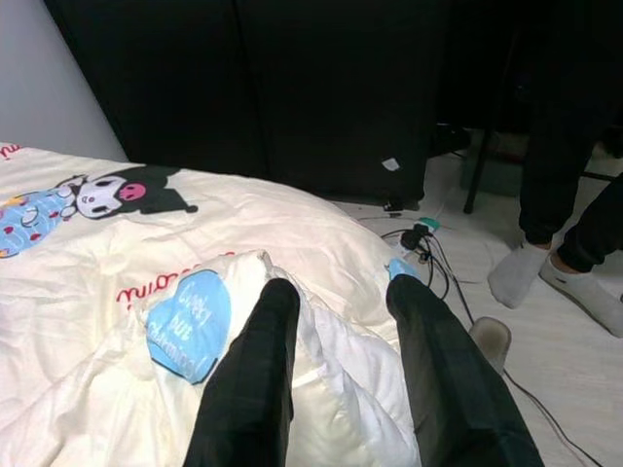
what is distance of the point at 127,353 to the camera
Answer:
~0.298 m
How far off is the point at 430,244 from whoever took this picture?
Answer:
~1.139 m
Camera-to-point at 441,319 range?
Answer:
~0.081 m
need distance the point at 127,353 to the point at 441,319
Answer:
~0.283 m
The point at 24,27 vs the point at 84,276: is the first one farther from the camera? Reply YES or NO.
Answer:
YES
